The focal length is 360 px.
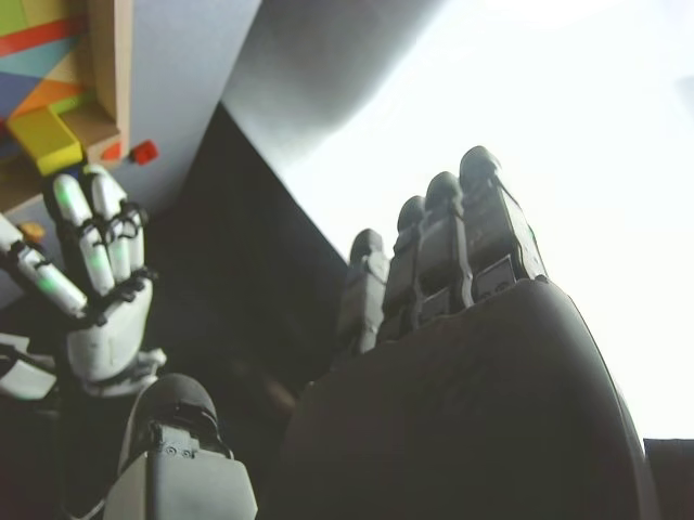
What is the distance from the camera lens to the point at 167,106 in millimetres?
360

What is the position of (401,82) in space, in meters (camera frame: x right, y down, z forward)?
(0.038, -0.244, 0.449)

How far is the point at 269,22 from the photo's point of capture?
1.492ft

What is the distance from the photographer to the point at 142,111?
1.100 feet

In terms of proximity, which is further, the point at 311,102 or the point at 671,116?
the point at 311,102

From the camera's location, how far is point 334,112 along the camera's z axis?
507mm

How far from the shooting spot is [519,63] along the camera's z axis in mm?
378

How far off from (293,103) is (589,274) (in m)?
0.48

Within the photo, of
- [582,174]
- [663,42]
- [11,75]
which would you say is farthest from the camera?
[582,174]

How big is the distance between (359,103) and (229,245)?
1.493 ft

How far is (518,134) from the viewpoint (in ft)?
1.40

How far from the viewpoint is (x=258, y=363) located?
2.638 feet

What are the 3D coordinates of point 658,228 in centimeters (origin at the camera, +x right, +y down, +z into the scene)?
(33.5, -5.7, 41.3)

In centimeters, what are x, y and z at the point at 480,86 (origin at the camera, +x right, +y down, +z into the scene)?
(12.7, -22.0, 41.2)

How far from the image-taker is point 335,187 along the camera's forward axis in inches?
23.28

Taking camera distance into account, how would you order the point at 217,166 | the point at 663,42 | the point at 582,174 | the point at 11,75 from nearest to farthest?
the point at 11,75
the point at 663,42
the point at 582,174
the point at 217,166

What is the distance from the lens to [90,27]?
0.633 feet

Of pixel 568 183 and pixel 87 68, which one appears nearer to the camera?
pixel 87 68

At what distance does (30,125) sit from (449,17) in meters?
0.39

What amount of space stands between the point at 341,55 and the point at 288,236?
1.136 ft

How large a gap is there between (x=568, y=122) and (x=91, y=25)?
0.42 m

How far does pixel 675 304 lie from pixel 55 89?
0.67 meters

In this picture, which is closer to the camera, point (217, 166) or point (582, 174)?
point (582, 174)
